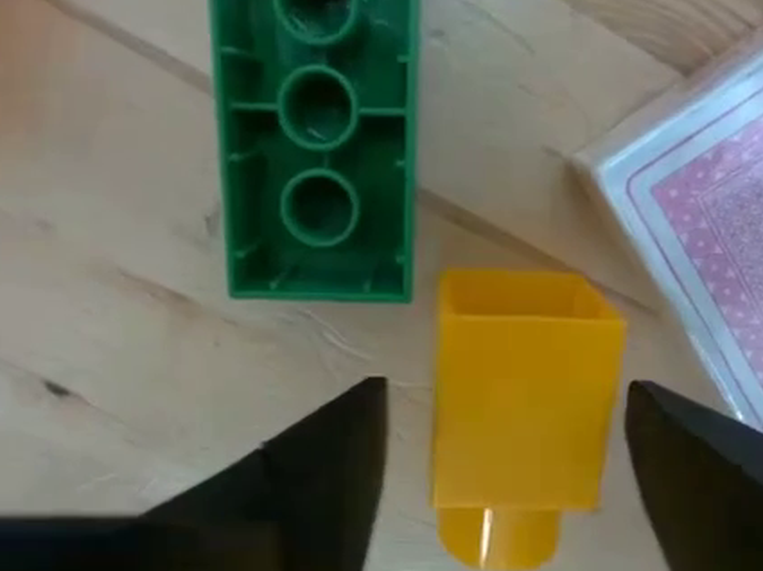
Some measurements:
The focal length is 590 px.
If you're looking at the green brick @ x=316, y=139 in the image and want to look at the small yellow brick @ x=521, y=408 next, which way do you shift your gaze, right or left?
Answer:
right
To nest the small yellow brick @ x=521, y=408 onto the green brick @ x=316, y=139, which horizontal direction must the small yellow brick @ x=521, y=408 move as the camera sees it: right or left?
Answer:
left
Cutting away the image from the bottom up, is the small yellow brick @ x=521, y=408 gone before the green brick @ x=316, y=139?
Answer:
yes
